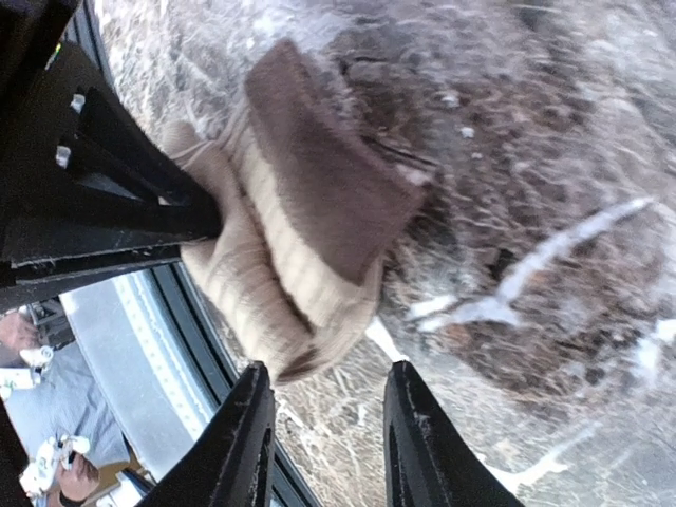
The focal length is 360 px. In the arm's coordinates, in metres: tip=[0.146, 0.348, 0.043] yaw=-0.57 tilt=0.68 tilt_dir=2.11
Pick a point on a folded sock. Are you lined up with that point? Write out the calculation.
Folded sock: pixel (302, 227)
Where the gripper would land, going straight down: (398, 325)
Error right in the picture ≈ -0.022 m
Error up in the picture ≈ 0.030 m
Picture right, in the arm's axes = (cos(yaw), sin(yaw)) = (cos(-0.57), sin(-0.57)) = (0.842, -0.540)
Picture up, in the arm's axes = (-sin(yaw), cos(yaw)) = (0.540, 0.842)
Move = error right × picture right + error up × picture up = -0.022 × (0.842, -0.540) + 0.030 × (0.540, 0.842) = (-0.002, 0.037) m
Target = tip + move = (0.146, 0.348) + (-0.002, 0.037) = (0.144, 0.385) m
Length of the move = √((-0.002)² + 0.037²) = 0.037 m
Lined up (within 0.02 m)? 0.037 ≥ 0.02, so no
